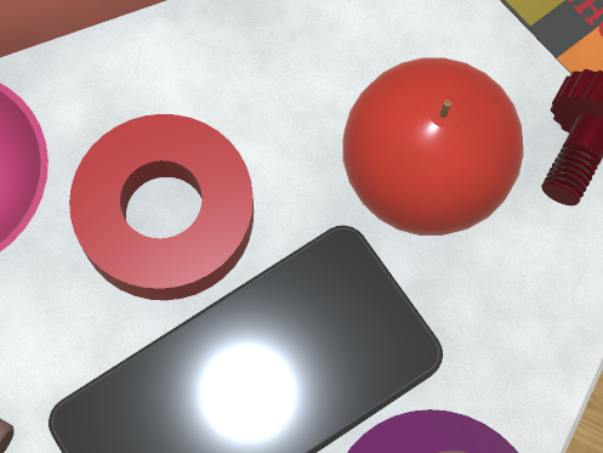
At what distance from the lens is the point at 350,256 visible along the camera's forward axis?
0.446 metres

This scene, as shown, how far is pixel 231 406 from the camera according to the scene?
16.83 inches

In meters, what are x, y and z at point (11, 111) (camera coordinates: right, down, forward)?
(-0.117, -0.046, 0.452)

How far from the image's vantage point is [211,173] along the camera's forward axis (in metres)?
0.444

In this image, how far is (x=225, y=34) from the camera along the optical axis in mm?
483

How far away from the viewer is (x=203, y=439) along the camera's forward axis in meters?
0.423

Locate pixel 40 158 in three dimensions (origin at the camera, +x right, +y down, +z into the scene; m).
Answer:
(-0.102, -0.027, 0.440)

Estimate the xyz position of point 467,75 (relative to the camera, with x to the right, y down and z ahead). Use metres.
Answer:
(0.060, -0.054, 0.417)

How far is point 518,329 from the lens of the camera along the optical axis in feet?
1.468

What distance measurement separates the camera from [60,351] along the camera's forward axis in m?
0.440

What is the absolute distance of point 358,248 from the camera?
44.7cm

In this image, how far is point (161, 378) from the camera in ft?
1.411
